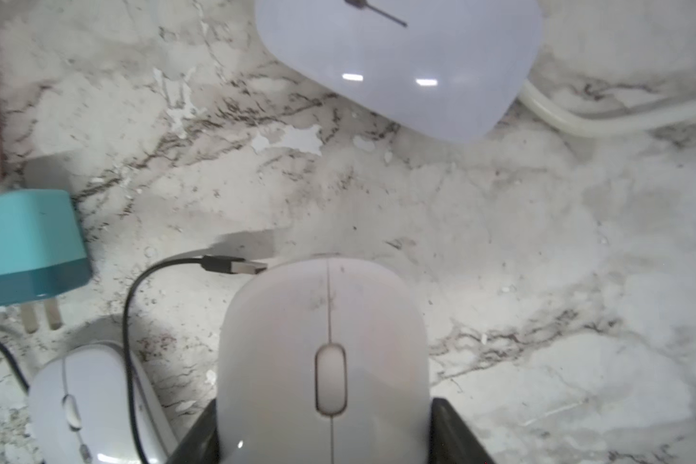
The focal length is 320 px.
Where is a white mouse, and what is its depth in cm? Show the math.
Location: (281, 403)
Edge pixels: (217, 391), (428, 391)
Span in the image = 428 - 217 = 211 px
Real span ~ 5.0 cm
Distance from the camera = focal length * real span / span in the image = 320 * 5.0 / 211 = 7.6 cm
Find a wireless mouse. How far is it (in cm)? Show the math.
Location: (415, 34)
Edge pixels: (267, 48), (537, 48)
Span in the image = 537 - 267 = 270 px
Real span ~ 10.0 cm
Distance from the camera = focal length * real span / span in the image = 320 * 10.0 / 270 = 11.9 cm
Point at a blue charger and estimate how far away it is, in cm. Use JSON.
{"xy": [20, 250], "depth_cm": 13.3}
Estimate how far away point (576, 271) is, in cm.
14.9
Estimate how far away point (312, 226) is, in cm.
15.3
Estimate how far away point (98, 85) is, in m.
0.149
